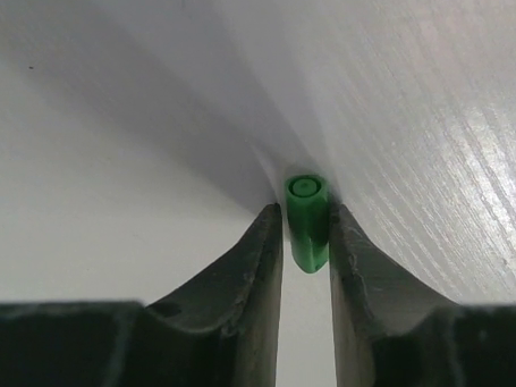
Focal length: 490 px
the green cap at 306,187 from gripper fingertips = 0.014 m
